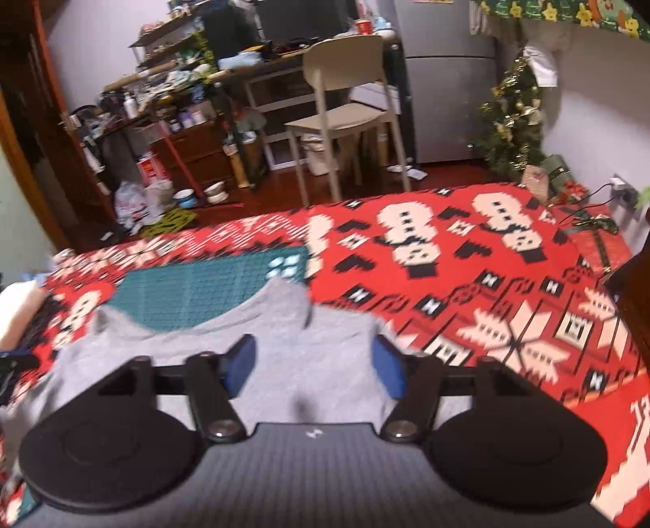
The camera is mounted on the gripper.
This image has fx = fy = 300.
- How far into the scene is the spot at pixel (72, 203), counting from the camera, in feet? Roughly is fine. Format: JSON
- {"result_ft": 7}
- Tell me which of the spot at pixel (304, 40) and the spot at pixel (292, 493) sits nearer to the lens. Format: JSON
- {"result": "spot at pixel (292, 493)"}
- How much distance separates the camera from the spot at pixel (174, 92), in feet? Roughly is fine. Format: JSON
- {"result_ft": 5}
- Q: distance between the spot at pixel (72, 203) and the spot at pixel (386, 34), in feet? Roughly is fine. Format: JSON
- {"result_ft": 10}
- Can you tell how far the spot at pixel (398, 70) is from the camera, in feet? Roughly is fine. Format: JSON
- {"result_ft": 4}
- When you look at this photo, can you tell me which of the two, the spot at pixel (386, 34) or the spot at pixel (352, 496), is positioned farther away from the camera that took it? Format: JSON
- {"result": "spot at pixel (386, 34)"}
- Could you work out the distance between the spot at pixel (292, 493) and the spot at pixel (174, 92), in feet? Roughly is fine. Format: JSON
- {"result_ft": 6}
- how far is it the spot at pixel (352, 496) to the spot at pixel (304, 40)
Give it in feet. Roughly is fine. Format: JSON
- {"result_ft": 7}
